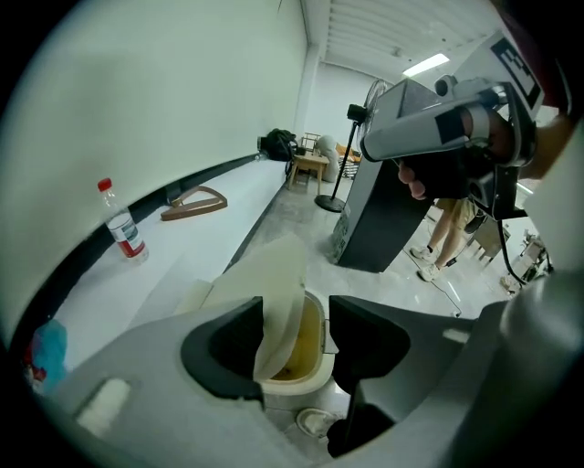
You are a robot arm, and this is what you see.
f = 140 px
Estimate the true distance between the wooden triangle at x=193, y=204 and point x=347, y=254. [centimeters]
85.8 centimeters.

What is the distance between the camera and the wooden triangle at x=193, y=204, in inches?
18.4 inches.

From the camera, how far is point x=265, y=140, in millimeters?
1270 millimeters.

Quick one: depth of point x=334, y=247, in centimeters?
101.8 centimeters.

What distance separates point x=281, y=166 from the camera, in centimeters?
136.1 centimeters.

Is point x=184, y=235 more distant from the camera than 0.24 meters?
Yep.

